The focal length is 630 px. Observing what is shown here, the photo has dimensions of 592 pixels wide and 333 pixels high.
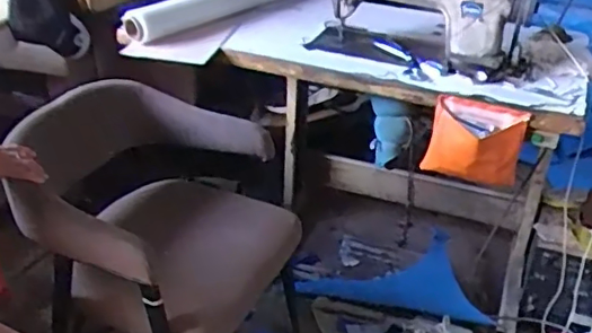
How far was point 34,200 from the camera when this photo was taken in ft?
3.90

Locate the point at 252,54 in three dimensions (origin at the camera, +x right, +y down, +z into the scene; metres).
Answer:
(-0.116, -0.295, 1.664)

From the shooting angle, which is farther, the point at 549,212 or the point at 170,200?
the point at 549,212

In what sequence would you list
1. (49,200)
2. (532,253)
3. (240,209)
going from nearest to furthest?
(49,200), (240,209), (532,253)

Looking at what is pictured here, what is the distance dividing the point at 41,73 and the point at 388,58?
1204 millimetres

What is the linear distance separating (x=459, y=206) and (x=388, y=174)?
0.26m

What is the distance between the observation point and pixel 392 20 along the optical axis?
5.624 feet

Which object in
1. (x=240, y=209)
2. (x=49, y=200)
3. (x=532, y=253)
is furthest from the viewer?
(x=532, y=253)

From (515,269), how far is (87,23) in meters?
1.48

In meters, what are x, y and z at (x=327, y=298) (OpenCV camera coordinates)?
(0.099, 0.416, 1.981)

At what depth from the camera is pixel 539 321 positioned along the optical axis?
5.878 ft

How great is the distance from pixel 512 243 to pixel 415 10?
824 mm

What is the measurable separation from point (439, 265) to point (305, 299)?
42.8cm

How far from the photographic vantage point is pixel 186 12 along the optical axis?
63.88 inches

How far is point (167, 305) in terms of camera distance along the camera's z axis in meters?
1.22

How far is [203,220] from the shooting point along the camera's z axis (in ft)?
5.44

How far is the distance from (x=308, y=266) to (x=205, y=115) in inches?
27.69

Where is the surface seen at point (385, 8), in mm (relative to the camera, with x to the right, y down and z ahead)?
(239, -424, 1701)

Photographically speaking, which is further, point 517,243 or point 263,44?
point 517,243

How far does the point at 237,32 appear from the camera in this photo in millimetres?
1670

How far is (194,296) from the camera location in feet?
4.00

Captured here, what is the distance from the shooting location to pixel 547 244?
5.890 feet

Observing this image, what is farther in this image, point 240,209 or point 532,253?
point 532,253
